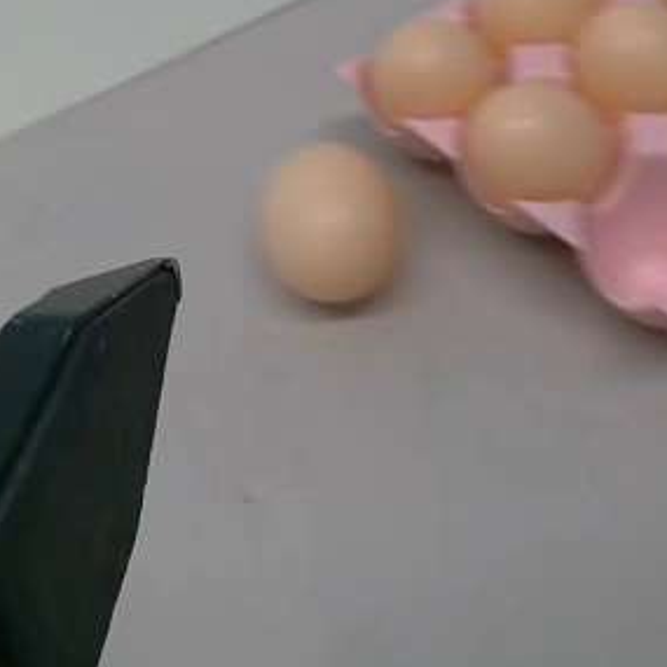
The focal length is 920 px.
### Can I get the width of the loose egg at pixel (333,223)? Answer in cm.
3.8

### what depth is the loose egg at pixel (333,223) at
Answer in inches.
9.3

